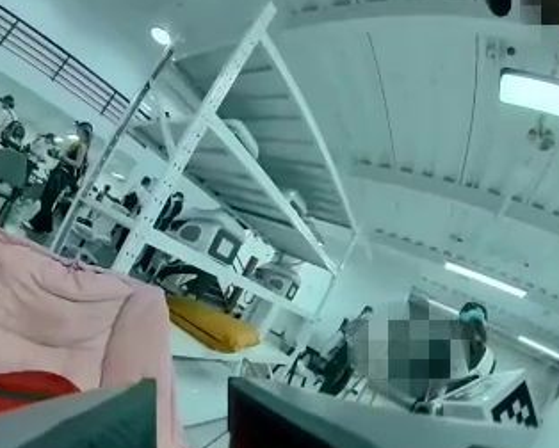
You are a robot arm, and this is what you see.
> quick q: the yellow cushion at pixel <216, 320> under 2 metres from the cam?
Yep
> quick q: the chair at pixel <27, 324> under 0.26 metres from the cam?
Nope
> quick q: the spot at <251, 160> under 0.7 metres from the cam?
Nope
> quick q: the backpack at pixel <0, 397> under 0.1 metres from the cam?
Nope
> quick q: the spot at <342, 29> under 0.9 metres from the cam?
Nope
